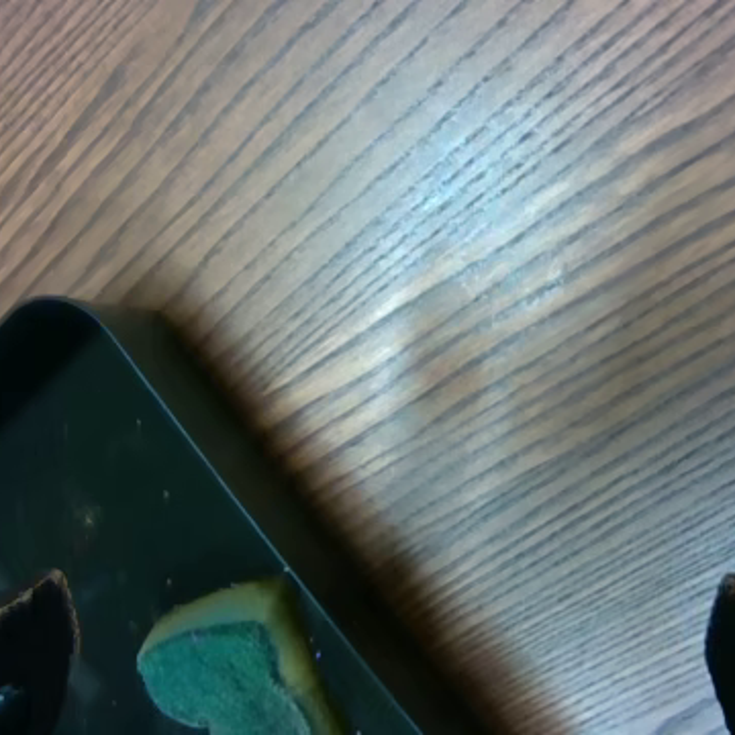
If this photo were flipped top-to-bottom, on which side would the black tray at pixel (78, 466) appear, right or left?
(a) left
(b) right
a
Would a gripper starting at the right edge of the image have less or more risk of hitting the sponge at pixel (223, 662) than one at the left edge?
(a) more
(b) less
b
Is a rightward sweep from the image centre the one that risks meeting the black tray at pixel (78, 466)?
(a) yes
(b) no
b
